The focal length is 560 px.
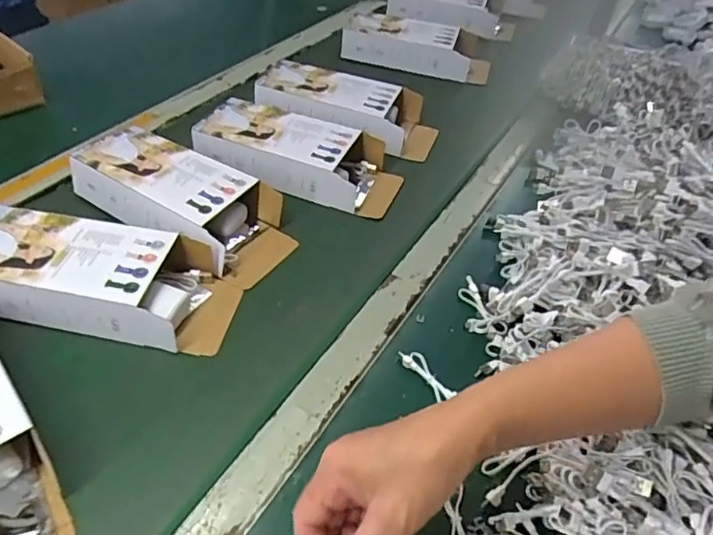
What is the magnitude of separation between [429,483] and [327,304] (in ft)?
1.026

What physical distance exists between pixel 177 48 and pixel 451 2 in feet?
2.412

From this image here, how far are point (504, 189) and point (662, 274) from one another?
25.0 centimetres

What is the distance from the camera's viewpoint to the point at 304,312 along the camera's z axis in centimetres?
57.4

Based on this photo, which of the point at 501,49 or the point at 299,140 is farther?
the point at 501,49

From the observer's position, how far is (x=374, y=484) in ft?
0.991

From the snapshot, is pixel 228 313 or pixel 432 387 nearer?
pixel 432 387

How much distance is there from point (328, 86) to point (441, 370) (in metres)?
0.452

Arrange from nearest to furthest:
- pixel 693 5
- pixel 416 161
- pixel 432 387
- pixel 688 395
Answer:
pixel 688 395, pixel 432 387, pixel 416 161, pixel 693 5

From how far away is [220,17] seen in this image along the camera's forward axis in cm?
139.1

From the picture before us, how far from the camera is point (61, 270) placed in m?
0.498

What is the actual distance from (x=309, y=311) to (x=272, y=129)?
0.251 metres

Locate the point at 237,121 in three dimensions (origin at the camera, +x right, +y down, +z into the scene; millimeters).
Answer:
(-150, -184, 699)

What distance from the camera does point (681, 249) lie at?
50.9 centimetres

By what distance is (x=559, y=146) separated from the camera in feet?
2.458

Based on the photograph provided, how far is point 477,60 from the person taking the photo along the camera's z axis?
3.123ft

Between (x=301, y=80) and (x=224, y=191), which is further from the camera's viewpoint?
(x=301, y=80)

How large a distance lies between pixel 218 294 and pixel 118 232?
0.364 feet

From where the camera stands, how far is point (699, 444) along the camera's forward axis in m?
0.404

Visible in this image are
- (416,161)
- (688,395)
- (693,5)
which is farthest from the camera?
(693,5)

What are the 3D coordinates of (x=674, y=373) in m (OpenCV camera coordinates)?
(0.193, 0.064, 0.338)

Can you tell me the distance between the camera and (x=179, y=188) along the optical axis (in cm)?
59.1

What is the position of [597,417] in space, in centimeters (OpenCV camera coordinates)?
(15.0, 9.3, 34.5)
